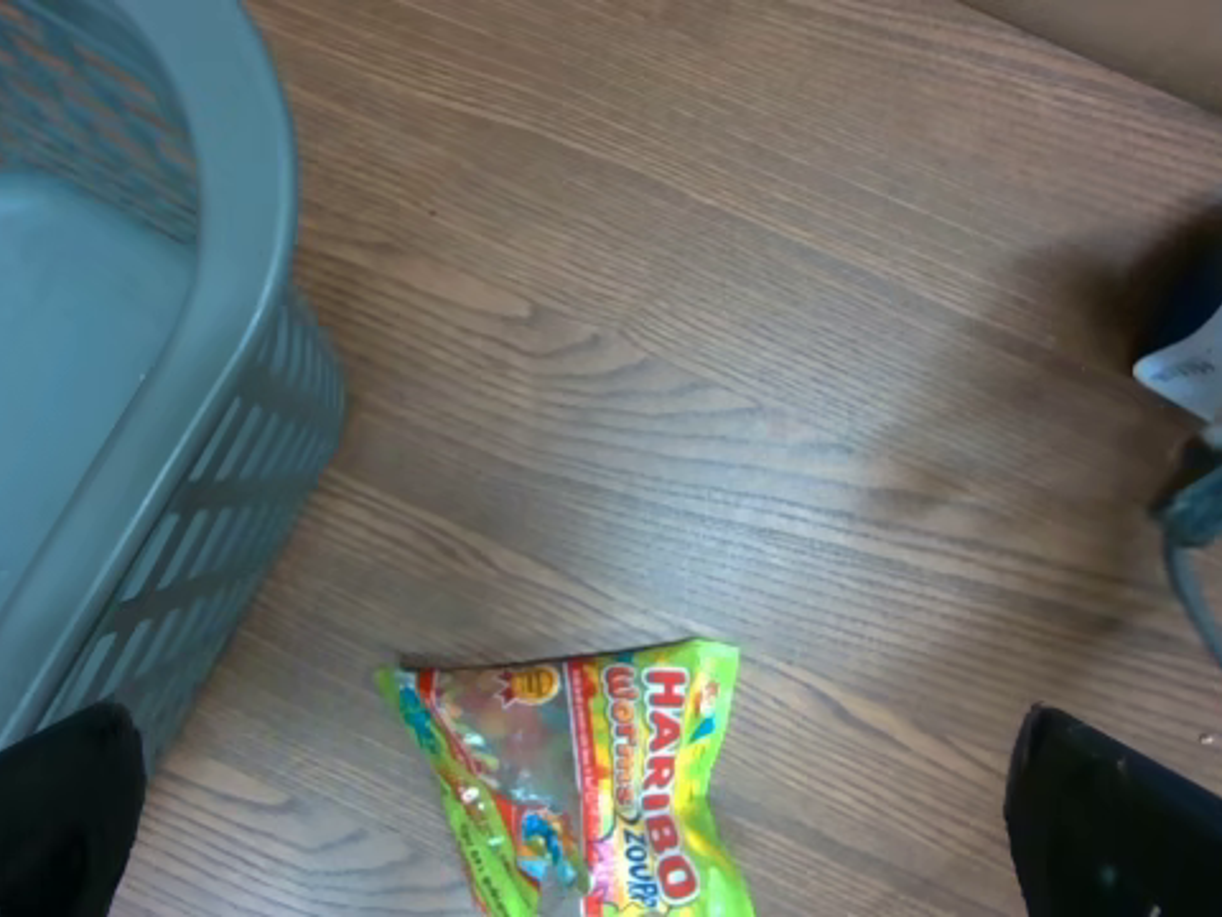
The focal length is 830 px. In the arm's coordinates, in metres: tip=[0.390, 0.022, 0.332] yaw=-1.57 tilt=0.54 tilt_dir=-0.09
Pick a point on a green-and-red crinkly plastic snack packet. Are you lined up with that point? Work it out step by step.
Green-and-red crinkly plastic snack packet: pixel (571, 742)
Going straight down, the gripper lands at: (534, 577)
Error right in the picture ≈ 0.018 m
Error up in the picture ≈ -0.074 m
Picture right, in the arm's axes = (cos(yaw), sin(yaw)) = (cos(-1.57), sin(-1.57)) = (0.001, -1.000)
Picture up, in the arm's axes = (-sin(yaw), cos(yaw)) = (1.000, 0.001)
Move = error right · picture right + error up · picture up = 0.018 · (0.001, -1.000) + (-0.074) · (1.000, 0.001) = (-0.074, -0.018) m
Target = tip + move = (0.390, 0.022) + (-0.074, -0.018) = (0.316, 0.004) m
Distance to move = √((-0.074)² + (-0.018)²) = 0.076 m
Lined up (within 0.02 m)? 0.076 ≥ 0.02, so no
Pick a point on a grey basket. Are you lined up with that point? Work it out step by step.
Grey basket: pixel (44, 380)
Going straight down, the gripper lands at: (534, 577)
Error right in the picture ≈ -0.259 m
Error up in the picture ≈ 0.101 m
Picture right, in the arm's axes = (cos(yaw), sin(yaw)) = (cos(-1.57), sin(-1.57)) = (0.001, -1.000)
Picture up, in the arm's axes = (-sin(yaw), cos(yaw)) = (1.000, 0.001)
Move = error right · picture right + error up · picture up = -0.259 · (0.001, -1.000) + 0.101 · (1.000, 0.001) = (0.101, 0.259) m
Target = tip + move = (0.390, 0.022) + (0.101, 0.259) = (0.491, 0.281) m
Distance to move = √(0.101² + 0.259²) = 0.278 m
Lined up (within 0.02 m)? 0.278 ≥ 0.02, so no
